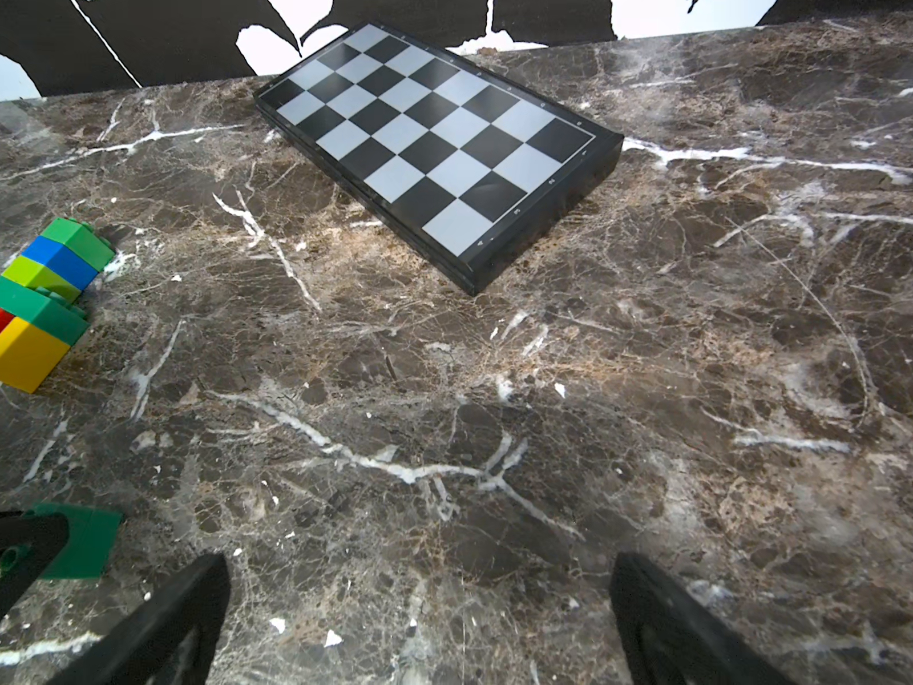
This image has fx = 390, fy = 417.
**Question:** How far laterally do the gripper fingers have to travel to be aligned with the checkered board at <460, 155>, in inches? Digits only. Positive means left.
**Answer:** -1.2

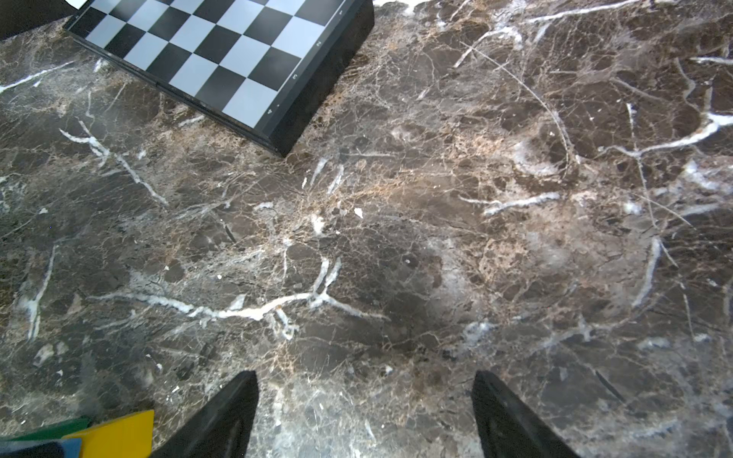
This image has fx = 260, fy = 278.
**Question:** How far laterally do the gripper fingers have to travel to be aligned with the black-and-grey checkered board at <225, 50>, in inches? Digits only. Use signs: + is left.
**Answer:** +4.5

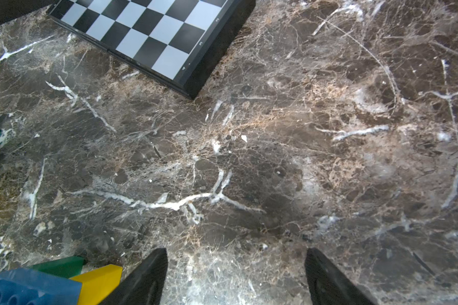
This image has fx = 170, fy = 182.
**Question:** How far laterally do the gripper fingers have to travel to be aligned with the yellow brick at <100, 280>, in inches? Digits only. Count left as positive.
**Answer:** +4.6

